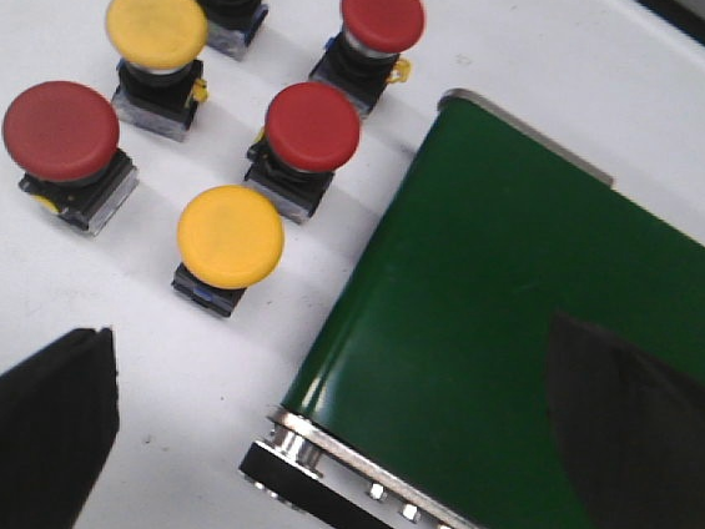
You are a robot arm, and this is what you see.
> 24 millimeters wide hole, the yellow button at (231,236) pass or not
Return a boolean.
False
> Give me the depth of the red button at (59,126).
215 millimeters.
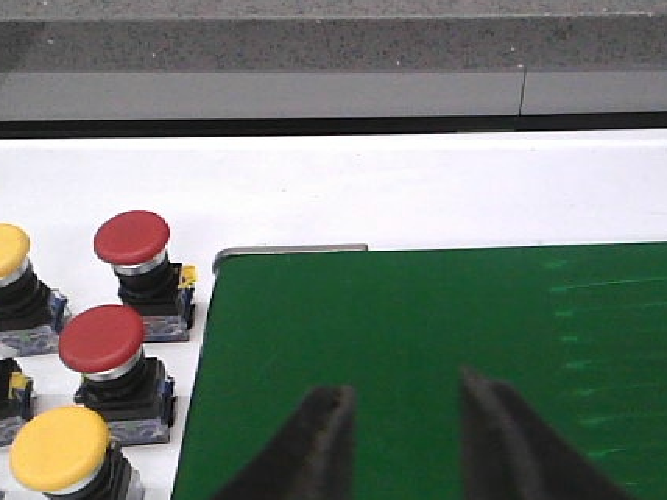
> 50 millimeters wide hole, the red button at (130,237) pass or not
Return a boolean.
True
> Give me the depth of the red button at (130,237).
394 millimeters.
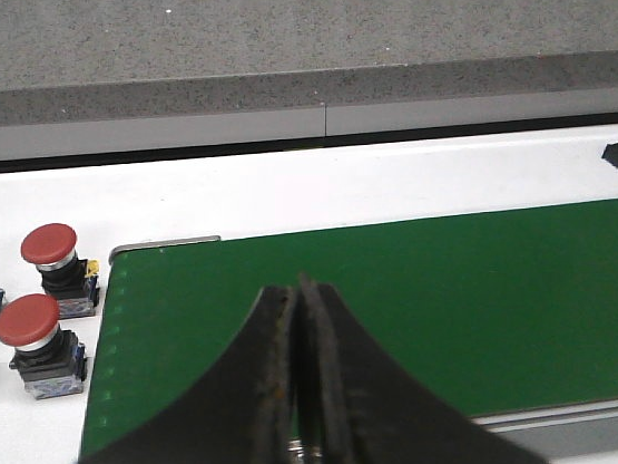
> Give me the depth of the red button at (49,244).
389 millimeters.
